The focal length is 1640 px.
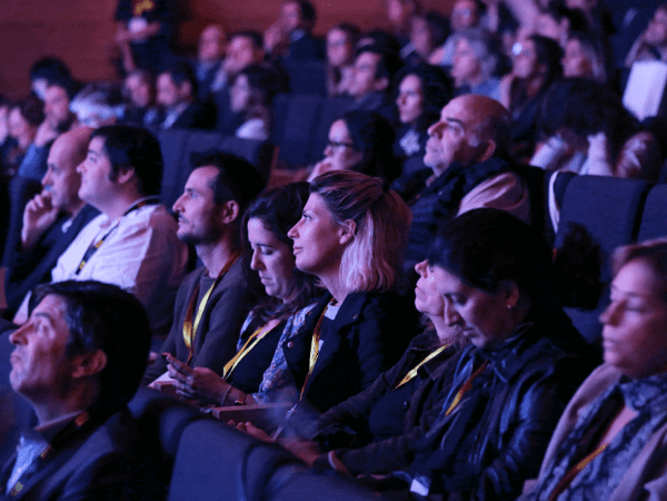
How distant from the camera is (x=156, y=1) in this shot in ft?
46.6

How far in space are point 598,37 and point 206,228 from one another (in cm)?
429

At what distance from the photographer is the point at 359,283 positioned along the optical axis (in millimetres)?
3310

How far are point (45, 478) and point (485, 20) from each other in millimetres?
10611

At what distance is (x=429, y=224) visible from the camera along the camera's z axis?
5.12 meters

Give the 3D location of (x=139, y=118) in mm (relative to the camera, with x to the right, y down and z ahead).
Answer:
(-1243, -844, 10523)

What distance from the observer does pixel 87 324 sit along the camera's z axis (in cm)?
258

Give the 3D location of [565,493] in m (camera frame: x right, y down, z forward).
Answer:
(0.29, 0.30, 2.04)

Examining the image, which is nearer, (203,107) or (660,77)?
(660,77)

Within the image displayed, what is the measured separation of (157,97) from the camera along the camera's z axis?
10531mm

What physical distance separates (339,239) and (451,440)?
3.37 ft

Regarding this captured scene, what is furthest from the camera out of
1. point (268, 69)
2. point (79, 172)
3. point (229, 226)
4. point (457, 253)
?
point (268, 69)

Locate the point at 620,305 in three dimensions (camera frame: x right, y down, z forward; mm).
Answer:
(362, 69, 2062)

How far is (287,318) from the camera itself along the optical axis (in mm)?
3688

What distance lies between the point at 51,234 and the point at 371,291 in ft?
8.97

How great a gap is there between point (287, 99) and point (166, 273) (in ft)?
16.2

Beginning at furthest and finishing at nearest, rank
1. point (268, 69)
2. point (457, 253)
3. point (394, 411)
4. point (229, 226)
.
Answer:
point (268, 69) → point (229, 226) → point (394, 411) → point (457, 253)

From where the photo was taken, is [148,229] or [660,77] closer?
[148,229]

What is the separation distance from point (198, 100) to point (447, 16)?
4.00m

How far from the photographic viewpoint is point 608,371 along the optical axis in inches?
87.1

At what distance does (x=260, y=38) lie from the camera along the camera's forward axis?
12.7 meters

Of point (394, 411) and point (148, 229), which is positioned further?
point (148, 229)

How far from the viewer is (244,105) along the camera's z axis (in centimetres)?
914
